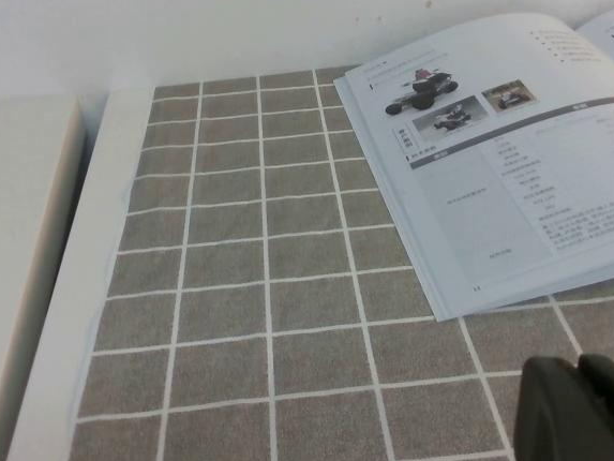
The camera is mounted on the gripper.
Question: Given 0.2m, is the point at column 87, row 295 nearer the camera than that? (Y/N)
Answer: N.

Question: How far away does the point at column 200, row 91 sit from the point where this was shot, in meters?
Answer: 0.560

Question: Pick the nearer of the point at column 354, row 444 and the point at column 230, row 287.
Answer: point at column 354, row 444

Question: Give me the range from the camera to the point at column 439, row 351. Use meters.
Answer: 0.319

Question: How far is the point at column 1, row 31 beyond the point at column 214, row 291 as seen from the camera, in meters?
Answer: 0.162

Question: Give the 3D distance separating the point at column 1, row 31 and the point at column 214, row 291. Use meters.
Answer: 0.317

